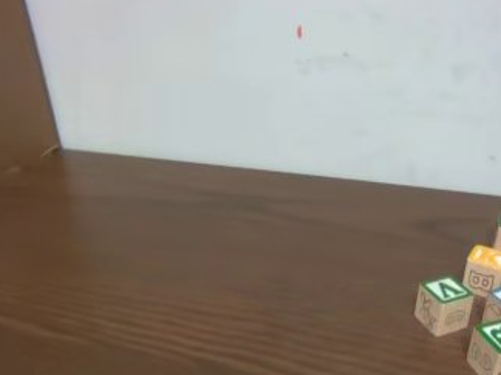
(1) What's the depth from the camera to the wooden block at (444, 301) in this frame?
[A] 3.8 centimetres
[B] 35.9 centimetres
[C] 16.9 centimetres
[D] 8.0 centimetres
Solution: B
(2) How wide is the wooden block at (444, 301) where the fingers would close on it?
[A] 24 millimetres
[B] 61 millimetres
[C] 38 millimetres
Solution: C
